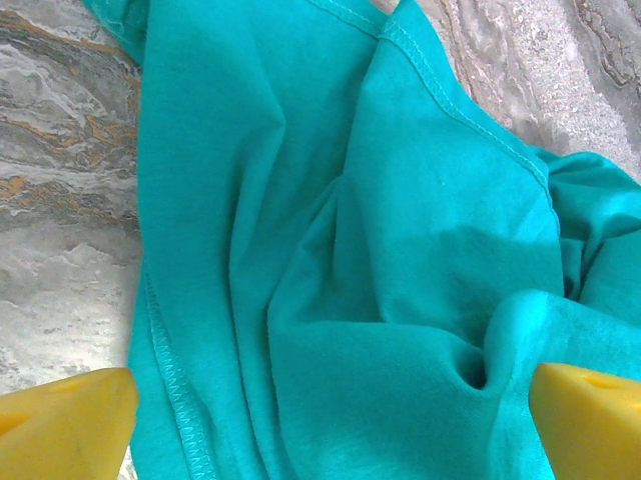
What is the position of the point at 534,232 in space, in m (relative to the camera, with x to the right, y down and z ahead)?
(0.076, -0.003, 0.141)

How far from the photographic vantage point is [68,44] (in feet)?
0.392

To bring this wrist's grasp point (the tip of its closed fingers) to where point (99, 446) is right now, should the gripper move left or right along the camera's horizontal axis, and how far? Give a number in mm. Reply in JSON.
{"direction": "left", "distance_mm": 48}

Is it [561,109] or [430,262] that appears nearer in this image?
[430,262]

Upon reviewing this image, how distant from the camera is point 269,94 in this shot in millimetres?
134

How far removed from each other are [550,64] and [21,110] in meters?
0.255

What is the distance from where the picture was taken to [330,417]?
0.118 metres

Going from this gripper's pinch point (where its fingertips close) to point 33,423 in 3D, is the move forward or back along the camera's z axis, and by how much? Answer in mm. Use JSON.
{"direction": "back", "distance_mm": 27}

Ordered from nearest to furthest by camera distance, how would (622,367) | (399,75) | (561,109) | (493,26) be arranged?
(622,367) < (399,75) < (493,26) < (561,109)

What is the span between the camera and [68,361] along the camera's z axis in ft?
0.408

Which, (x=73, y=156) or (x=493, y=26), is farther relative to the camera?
(x=493, y=26)

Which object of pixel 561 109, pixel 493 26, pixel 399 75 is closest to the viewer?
pixel 399 75

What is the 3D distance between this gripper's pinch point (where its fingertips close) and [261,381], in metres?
0.047

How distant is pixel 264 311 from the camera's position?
0.441ft

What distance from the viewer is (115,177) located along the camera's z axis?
0.419 ft

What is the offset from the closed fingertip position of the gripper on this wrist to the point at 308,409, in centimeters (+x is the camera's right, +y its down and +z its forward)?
(-0.6, 1.7, 2.8)

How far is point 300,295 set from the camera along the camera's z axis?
0.437 feet

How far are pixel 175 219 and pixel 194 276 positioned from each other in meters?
0.019

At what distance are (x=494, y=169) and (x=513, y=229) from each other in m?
0.023

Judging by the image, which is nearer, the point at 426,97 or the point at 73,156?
the point at 73,156

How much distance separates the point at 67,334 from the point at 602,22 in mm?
332

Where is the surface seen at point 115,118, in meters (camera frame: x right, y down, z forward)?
(-0.068, -0.040, 0.127)

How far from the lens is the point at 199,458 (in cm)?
13.0

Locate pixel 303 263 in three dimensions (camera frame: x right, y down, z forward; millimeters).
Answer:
(-7, 8, 137)

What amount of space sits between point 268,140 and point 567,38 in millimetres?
209

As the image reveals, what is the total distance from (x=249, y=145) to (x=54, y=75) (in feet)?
0.202

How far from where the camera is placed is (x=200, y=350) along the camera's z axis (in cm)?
12.9
